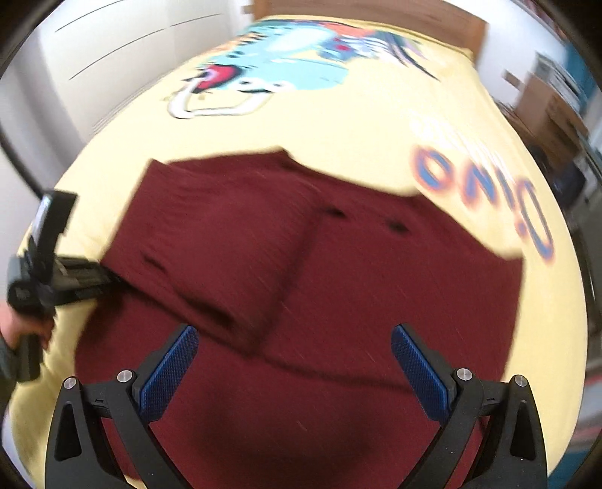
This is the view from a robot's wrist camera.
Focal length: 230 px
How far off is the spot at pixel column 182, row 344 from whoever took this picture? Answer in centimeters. The depth is 8.8 centimeters.
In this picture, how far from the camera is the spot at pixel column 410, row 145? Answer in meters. Roughly 0.312 meters from the viewpoint.
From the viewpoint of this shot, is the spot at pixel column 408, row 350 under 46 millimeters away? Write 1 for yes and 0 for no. 0
